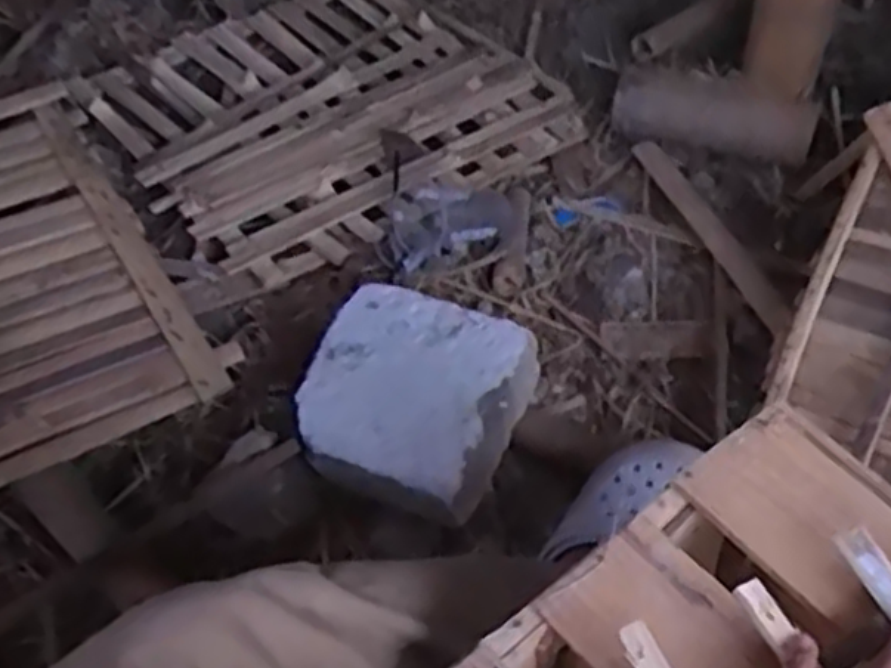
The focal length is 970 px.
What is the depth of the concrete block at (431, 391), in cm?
95.2
